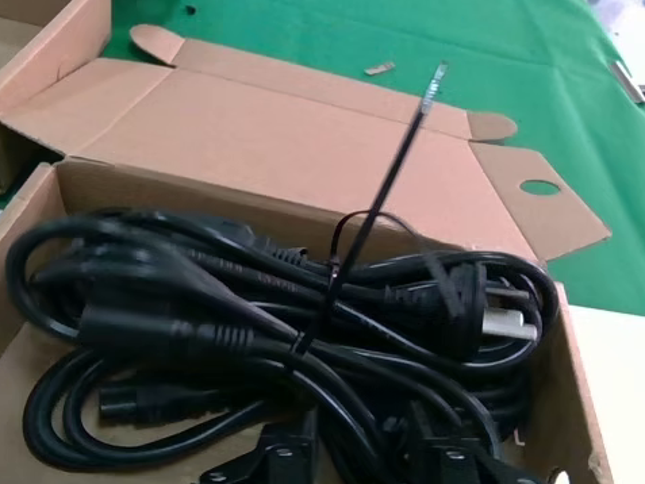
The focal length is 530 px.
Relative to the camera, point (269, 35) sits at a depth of 45 cm.
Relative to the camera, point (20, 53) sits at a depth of 27 cm.
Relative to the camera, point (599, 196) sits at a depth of 41 cm.
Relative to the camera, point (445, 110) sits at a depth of 44 cm.
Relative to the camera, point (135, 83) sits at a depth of 34 cm.
